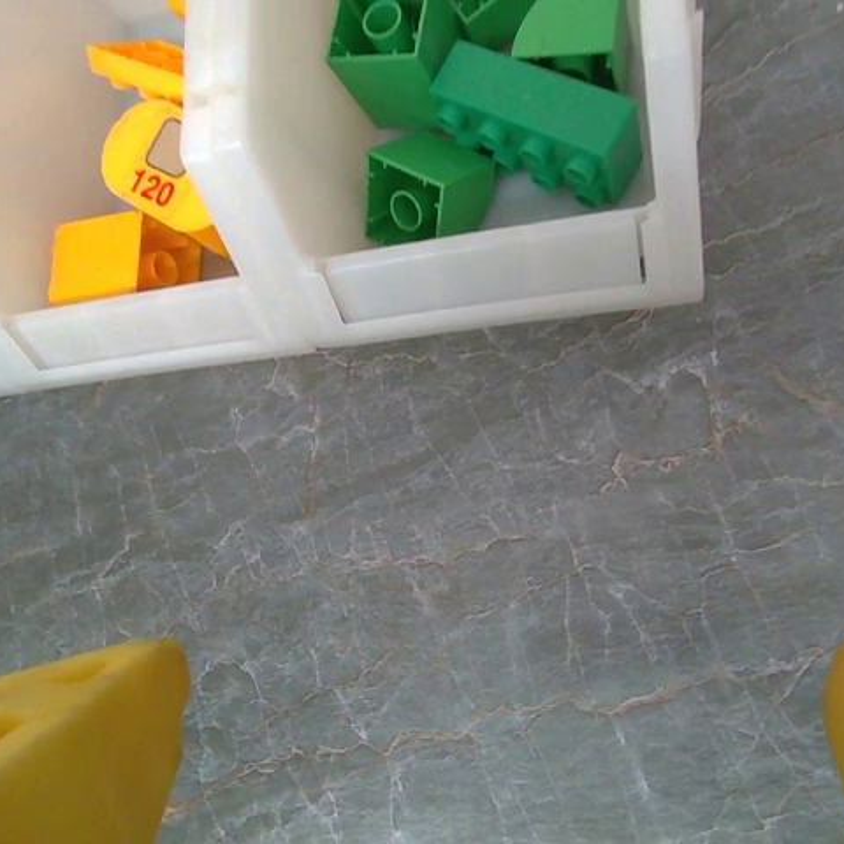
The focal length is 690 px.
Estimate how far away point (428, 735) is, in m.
0.216
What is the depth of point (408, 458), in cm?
23.4
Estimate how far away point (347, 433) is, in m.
0.242
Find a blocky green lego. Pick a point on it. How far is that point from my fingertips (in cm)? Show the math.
Where the fingertips would meet: at (509, 674), depth ≈ 9.3 cm
Blocky green lego: at (552, 123), depth ≈ 20.2 cm
Forward = object depth - fingertip depth = 20.2 - 9.3 = 10.9 cm
Right of the fingertips ≈ 1.3 cm
Down from the fingertips ≈ -12.1 cm
Distance = √(forward² + right² + down²) = √(10.9² + 1.3² + (-12.1)²) = 16.3 cm
